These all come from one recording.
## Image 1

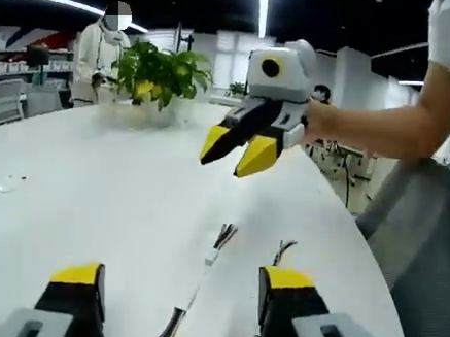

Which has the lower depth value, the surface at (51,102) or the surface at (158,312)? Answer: the surface at (158,312)
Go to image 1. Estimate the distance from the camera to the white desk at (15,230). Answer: around 16.0 cm
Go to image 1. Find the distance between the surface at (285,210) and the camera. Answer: around 34.1 cm
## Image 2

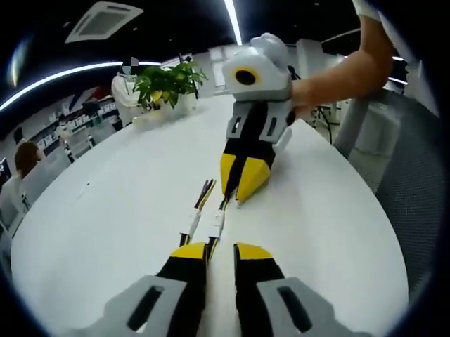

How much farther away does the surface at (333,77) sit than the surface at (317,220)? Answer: around 2.4 cm
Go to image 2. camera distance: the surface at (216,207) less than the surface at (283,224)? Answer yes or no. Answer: no
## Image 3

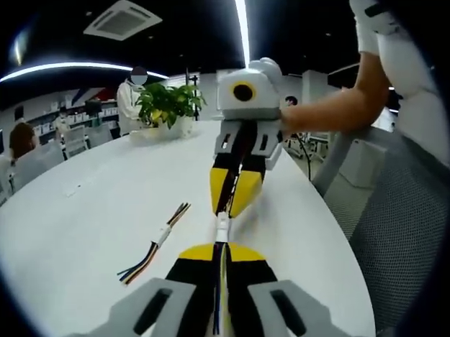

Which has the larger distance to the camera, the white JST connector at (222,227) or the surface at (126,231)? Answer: the surface at (126,231)
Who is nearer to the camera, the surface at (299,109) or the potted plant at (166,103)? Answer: the surface at (299,109)
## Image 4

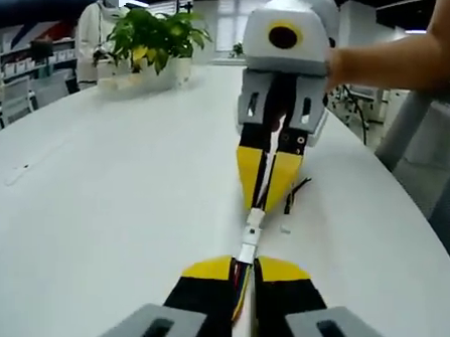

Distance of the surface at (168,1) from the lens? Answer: around 407.0 cm
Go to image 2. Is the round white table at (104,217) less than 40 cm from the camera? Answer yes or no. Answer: yes
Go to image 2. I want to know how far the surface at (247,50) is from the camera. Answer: around 12.7 cm
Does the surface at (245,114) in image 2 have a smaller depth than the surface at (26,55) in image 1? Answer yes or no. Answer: yes
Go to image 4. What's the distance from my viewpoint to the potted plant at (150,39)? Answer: around 56.1 cm
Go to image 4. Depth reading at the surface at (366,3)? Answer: around 296.0 cm
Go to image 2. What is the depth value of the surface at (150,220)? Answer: around 16.4 cm
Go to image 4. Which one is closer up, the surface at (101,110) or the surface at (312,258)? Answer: the surface at (312,258)
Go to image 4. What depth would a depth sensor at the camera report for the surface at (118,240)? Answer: around 15.9 cm
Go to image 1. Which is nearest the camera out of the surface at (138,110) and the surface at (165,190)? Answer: the surface at (165,190)
